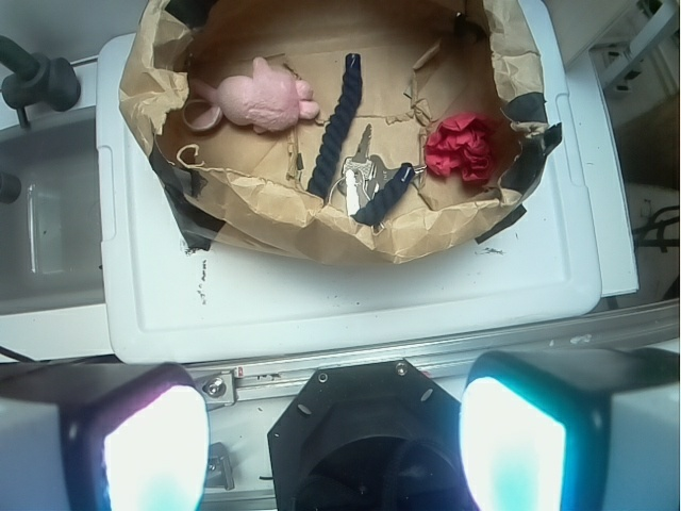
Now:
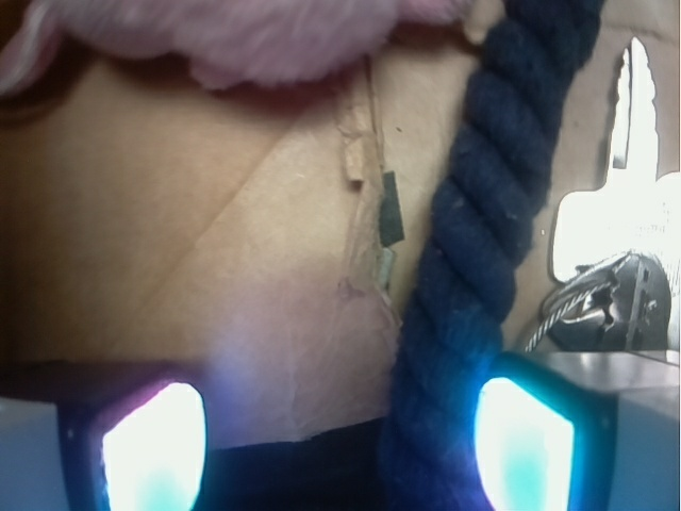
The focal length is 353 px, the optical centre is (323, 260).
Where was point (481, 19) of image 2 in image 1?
[321, 118]
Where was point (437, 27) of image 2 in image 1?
[311, 119]
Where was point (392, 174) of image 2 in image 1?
[300, 153]
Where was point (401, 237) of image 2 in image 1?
[303, 168]
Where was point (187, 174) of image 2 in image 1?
[251, 152]
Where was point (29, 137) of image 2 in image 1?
[206, 141]
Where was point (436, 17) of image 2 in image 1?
[309, 118]
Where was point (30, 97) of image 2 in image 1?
[208, 131]
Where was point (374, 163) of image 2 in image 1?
[296, 150]
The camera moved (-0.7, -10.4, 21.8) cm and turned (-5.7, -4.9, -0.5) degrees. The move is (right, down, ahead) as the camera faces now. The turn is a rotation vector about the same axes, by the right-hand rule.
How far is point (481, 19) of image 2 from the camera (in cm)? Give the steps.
Match in image 1: (321, 118)
Lens distortion: too large to triangulate
Depth by eye ~ 6.6 cm
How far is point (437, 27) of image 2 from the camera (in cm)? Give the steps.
Match in image 1: (311, 119)
Lens distortion: too large to triangulate
Depth by eye ~ 6.6 cm
